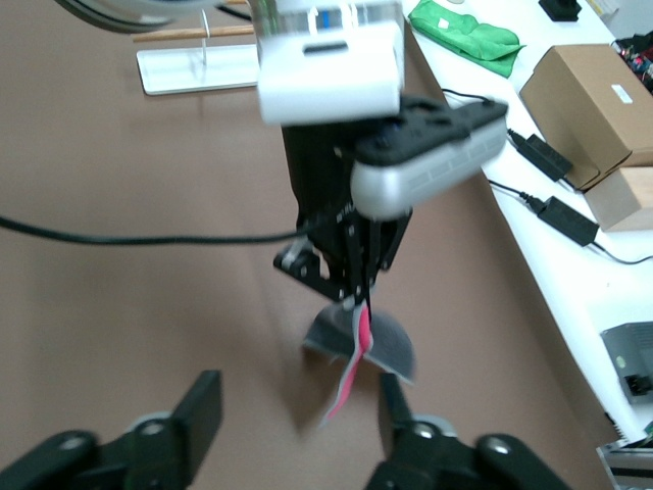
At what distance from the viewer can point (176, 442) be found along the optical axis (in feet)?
0.359

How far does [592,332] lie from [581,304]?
49 millimetres

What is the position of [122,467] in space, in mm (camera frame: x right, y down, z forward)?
(-53, 57, 100)

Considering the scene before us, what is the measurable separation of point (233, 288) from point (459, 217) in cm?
42.8

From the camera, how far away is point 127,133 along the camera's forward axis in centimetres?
66.5

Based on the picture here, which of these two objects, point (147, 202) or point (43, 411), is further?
point (147, 202)

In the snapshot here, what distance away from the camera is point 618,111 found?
29.82 inches

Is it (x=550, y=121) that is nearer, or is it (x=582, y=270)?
(x=582, y=270)

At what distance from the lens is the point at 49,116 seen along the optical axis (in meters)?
0.649

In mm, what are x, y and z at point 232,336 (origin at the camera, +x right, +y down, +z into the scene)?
(-134, 124, 545)

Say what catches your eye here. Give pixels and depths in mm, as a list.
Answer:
- cardboard box (587, 97): 773 mm
- green cloth (464, 36): 970 mm
- towel (359, 352): 379 mm

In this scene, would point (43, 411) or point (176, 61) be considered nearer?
point (43, 411)

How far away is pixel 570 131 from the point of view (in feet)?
2.677

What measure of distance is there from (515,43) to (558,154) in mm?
349

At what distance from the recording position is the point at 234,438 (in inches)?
19.20

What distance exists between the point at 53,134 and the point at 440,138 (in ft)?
2.164

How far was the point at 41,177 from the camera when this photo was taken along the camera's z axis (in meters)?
0.597

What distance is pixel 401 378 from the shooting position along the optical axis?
1.485 feet
